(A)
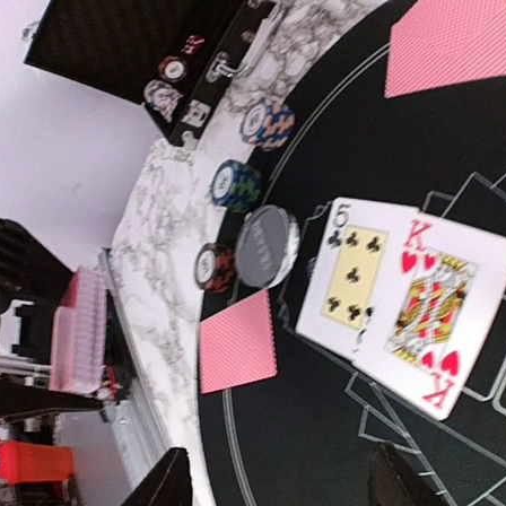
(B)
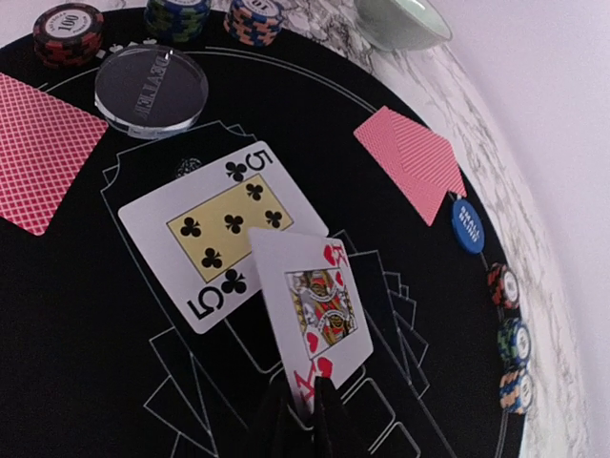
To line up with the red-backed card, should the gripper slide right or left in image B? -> Left.
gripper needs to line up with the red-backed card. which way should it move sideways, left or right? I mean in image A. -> Right.
